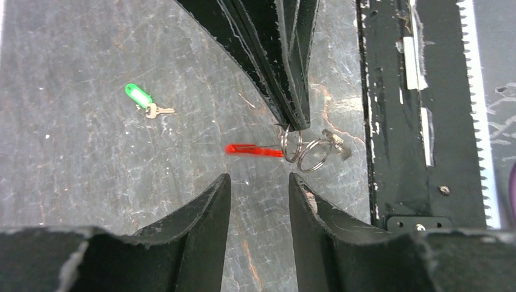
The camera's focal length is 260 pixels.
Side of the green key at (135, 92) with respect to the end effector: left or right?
I'd say left.
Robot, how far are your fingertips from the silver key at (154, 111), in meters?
Around 0.331 m, I'd say.
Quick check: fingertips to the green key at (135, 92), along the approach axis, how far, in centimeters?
Still 25.0 cm.
